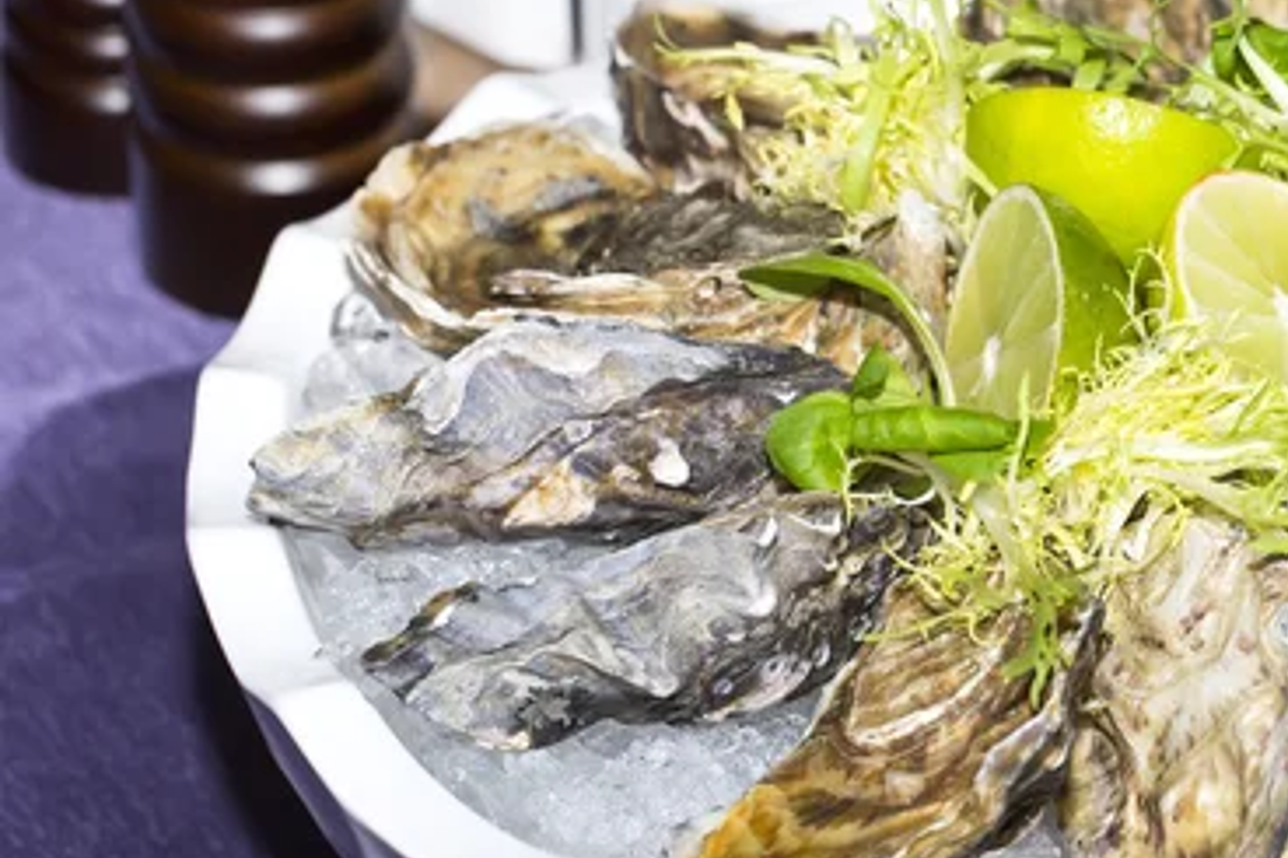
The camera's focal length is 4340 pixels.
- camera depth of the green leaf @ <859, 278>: 75.6 centimetres
